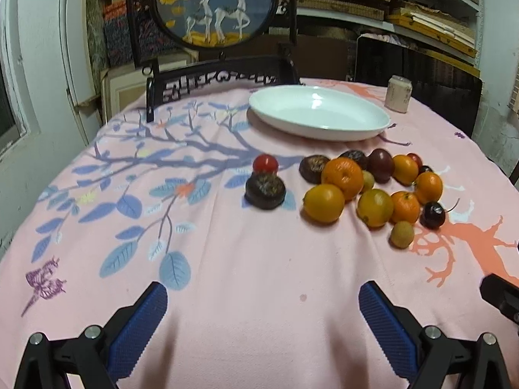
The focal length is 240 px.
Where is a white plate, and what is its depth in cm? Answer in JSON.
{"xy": [314, 112], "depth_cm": 41.7}
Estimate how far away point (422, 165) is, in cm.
26.0
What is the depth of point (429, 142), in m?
0.368
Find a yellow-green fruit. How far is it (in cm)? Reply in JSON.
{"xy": [403, 234], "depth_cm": 18.6}
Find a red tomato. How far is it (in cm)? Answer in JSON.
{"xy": [265, 163], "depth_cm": 25.3}
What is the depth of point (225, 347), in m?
0.137
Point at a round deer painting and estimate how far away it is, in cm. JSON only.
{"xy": [206, 22], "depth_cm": 38.5}
